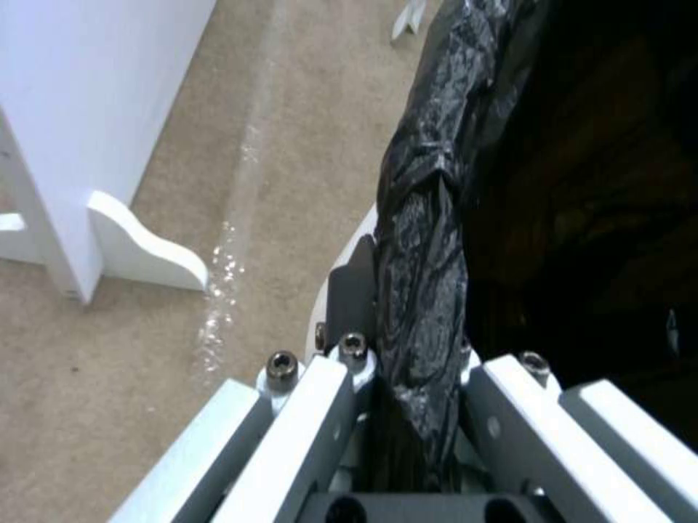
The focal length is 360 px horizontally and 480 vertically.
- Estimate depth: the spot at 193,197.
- Relative to the camera, the spot at 193,197 sits at a depth of 24.3 inches.
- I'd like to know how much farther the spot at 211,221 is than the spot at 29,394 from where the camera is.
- Relative to the camera, the spot at 211,221 is deeper than the spot at 29,394 by 7.4 inches.
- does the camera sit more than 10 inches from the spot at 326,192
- Yes.
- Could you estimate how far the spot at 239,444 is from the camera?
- The estimated depth of the spot at 239,444 from the camera is 2.8 inches.
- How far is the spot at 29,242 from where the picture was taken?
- The range from the camera to the spot at 29,242 is 18.5 inches.
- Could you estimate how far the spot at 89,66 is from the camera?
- The distance between the lens and the spot at 89,66 is 15.8 inches.
